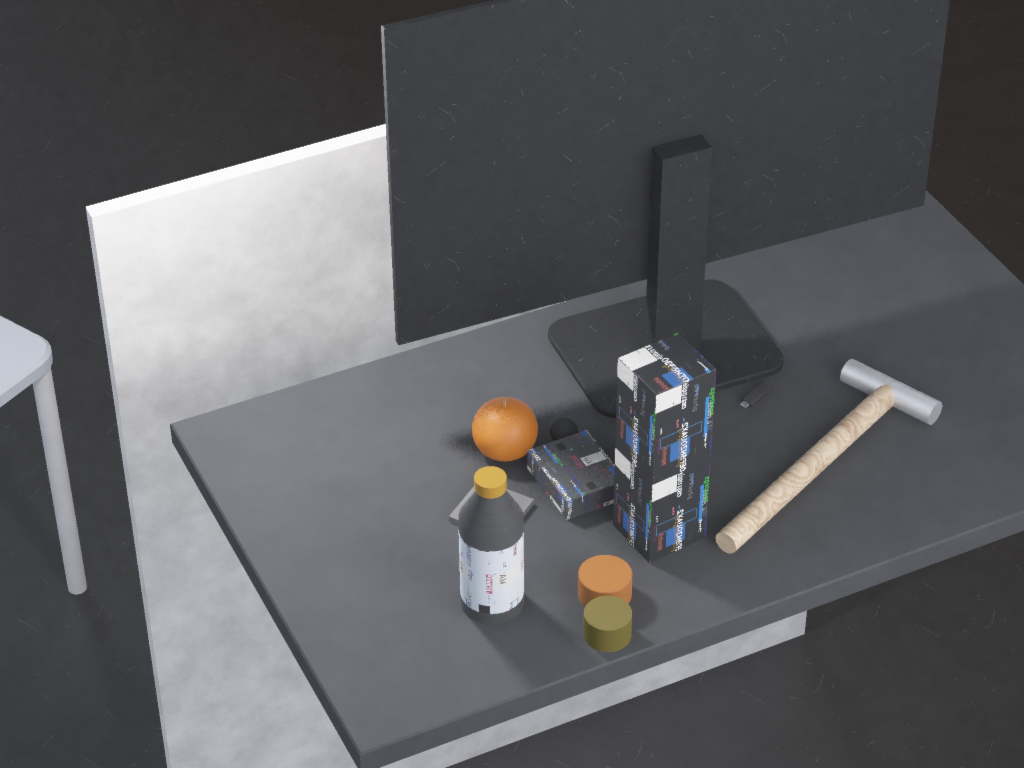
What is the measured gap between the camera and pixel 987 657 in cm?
359.3

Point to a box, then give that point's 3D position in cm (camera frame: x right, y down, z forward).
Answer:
(663, 446), at (14.3, 5.9, 235.3)

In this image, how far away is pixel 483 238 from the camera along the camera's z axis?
2.49 meters

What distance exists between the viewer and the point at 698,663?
355.8 cm

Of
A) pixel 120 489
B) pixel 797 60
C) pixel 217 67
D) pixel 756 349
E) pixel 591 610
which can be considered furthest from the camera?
pixel 217 67

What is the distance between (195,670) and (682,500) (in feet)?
3.01

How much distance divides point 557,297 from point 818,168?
309 millimetres

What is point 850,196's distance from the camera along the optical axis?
2.66 metres

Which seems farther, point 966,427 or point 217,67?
point 217,67

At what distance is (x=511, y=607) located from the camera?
7.805 ft

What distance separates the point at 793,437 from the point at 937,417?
0.15 metres

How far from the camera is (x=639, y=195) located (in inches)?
99.87

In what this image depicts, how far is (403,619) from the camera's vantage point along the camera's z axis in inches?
94.13

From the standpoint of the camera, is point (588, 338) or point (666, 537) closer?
point (666, 537)

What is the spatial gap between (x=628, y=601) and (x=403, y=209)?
17.29 inches

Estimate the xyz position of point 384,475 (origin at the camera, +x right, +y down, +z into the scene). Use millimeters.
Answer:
(-130, 94, 2546)

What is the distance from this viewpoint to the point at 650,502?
2.40m

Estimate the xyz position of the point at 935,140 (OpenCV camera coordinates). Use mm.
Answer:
(779, -448, 4574)
